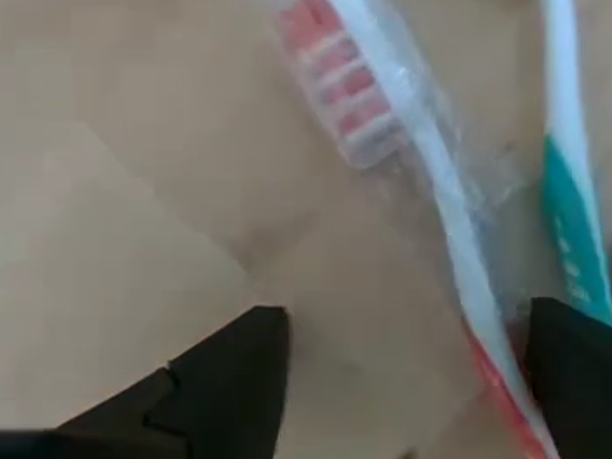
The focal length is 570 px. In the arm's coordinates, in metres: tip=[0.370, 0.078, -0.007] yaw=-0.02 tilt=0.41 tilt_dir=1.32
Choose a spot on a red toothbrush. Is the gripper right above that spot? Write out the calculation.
Red toothbrush: at (447, 193)
Spot straight below the gripper: (406, 316)
Offset right in the picture ≈ 0.007 m
Offset up in the picture ≈ 0.023 m
Picture right, in the arm's axes = (cos(yaw), sin(yaw)) = (cos(-0.02), sin(-0.02)) = (1.000, -0.020)
Picture up, in the arm's axes = (-sin(yaw), cos(yaw)) = (0.020, 1.000)
Move = offset right · picture right + offset up · picture up = 0.007 · (1.000, -0.020) + 0.023 · (0.020, 1.000) = (0.007, 0.023) m
New position = tip + move = (0.370, 0.078) + (0.007, 0.023) = (0.377, 0.101) m
Distance to move = √(0.007² + 0.023²) = 0.024 m
Lined up (within 0.02 m)? 0.024 ≥ 0.02, so no
